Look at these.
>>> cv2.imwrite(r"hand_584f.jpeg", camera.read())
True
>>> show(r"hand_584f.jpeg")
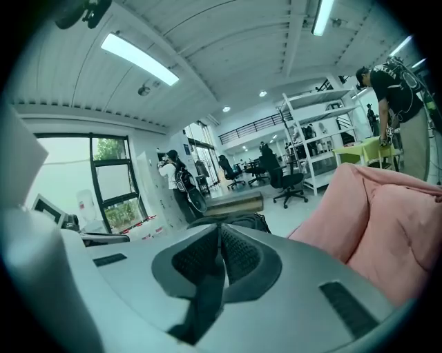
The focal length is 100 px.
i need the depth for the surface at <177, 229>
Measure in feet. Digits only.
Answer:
6.7
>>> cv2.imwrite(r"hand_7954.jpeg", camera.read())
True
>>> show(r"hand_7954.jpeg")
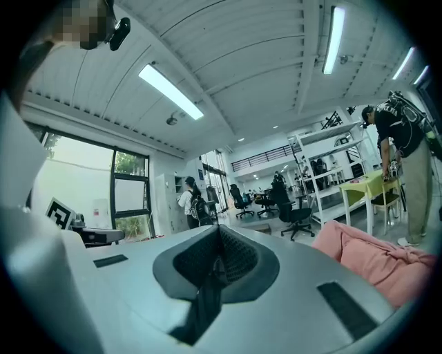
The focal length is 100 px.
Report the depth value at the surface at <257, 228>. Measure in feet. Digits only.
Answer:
7.4
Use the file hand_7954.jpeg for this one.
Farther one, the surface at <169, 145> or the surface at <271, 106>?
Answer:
surface at <169, 145>
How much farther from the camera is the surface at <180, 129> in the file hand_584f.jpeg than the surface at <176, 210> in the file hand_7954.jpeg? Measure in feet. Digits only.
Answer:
2.7
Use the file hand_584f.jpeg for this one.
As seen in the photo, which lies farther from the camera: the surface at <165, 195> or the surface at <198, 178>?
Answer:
surface at <198, 178>
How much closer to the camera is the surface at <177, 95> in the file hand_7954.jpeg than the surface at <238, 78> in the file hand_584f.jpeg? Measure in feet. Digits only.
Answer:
2.2
